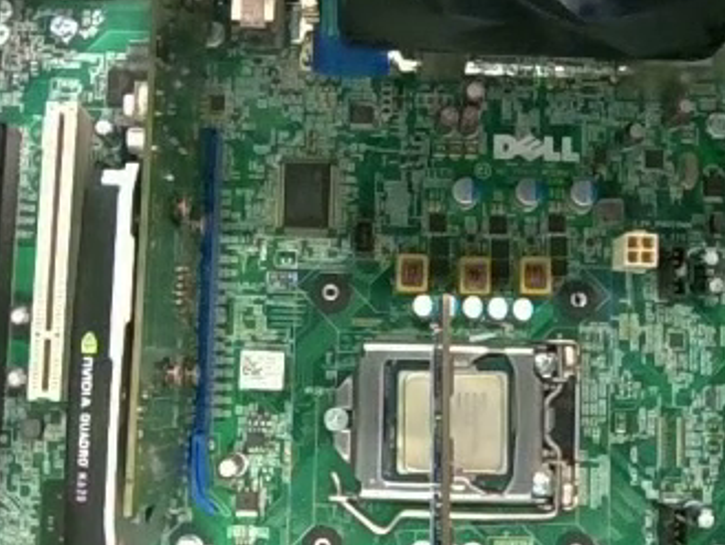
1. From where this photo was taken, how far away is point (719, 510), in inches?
10.1 in.
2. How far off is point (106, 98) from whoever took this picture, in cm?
26.9 cm.
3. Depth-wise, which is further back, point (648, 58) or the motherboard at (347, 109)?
The motherboard at (347, 109).
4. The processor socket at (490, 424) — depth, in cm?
25.3 cm.
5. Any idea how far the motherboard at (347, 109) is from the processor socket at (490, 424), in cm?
10.5 cm.
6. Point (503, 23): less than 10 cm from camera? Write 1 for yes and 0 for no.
0
